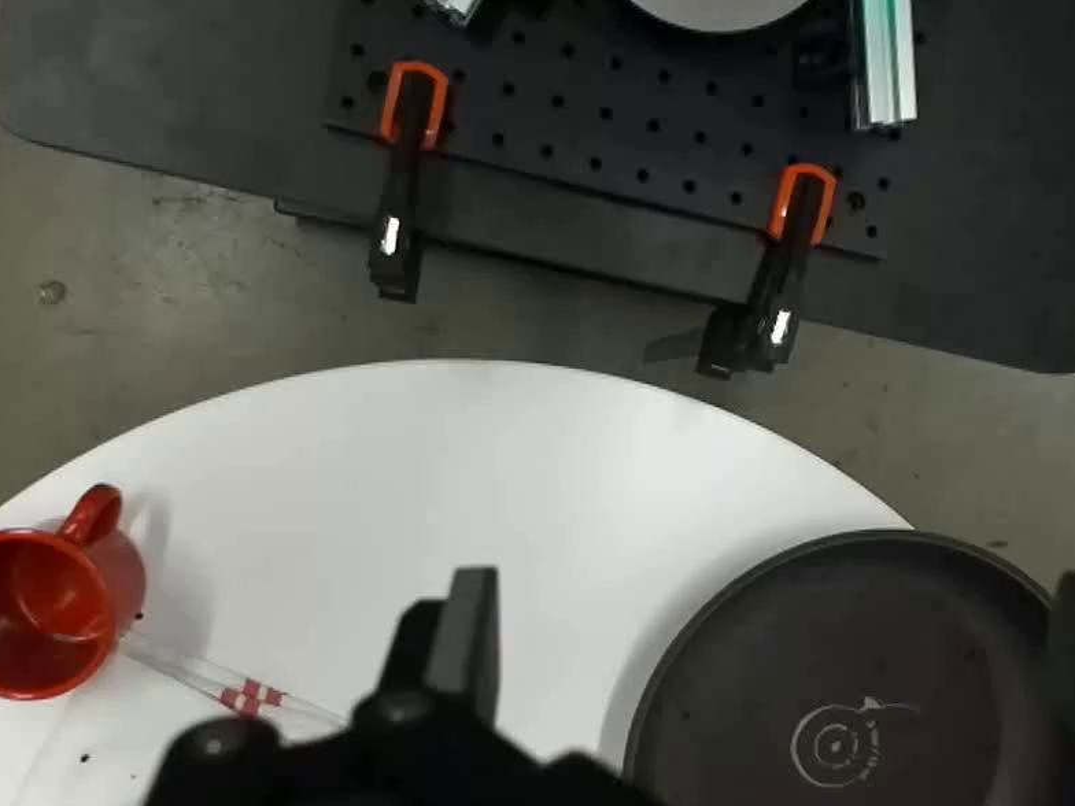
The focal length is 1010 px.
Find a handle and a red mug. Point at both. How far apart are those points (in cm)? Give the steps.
Handle: at (89, 522), depth ≈ 52.0 cm
Red mug: at (34, 605), depth ≈ 55.0 cm
Offset in the image plane ≈ 6.4 cm
Depth offset = 55.0 − 52.0 = 3.0 cm
Distance = √(offset in the image plane² + depth offset²) = √(6.4² + 3.0²) = 7.1 cm
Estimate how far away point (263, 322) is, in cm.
128.7
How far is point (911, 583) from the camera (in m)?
0.63
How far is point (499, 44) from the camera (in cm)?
51.8
